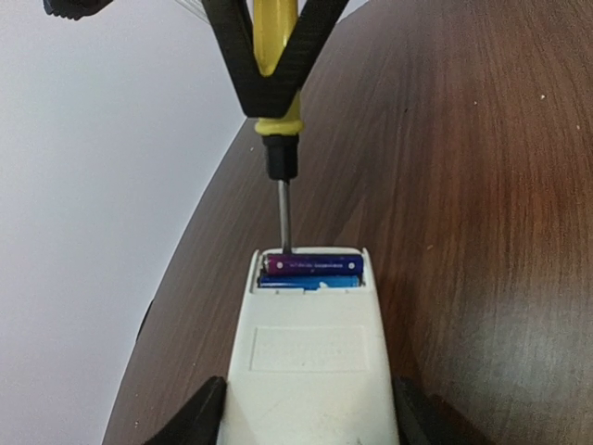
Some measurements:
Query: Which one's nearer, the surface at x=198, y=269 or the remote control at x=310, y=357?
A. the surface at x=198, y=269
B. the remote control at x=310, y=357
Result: B. the remote control at x=310, y=357
